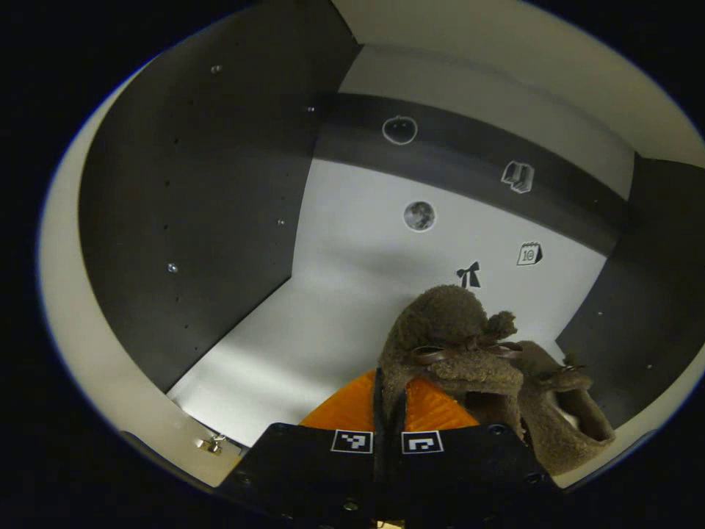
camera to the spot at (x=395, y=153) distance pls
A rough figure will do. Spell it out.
twenty-four centimetres
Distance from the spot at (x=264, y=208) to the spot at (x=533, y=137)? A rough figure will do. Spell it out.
thirty-two centimetres
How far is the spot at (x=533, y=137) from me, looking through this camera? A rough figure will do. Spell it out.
eighteen centimetres
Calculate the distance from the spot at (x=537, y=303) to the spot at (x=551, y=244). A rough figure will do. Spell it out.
twelve centimetres
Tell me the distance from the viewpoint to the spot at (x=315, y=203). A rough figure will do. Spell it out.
thirty centimetres
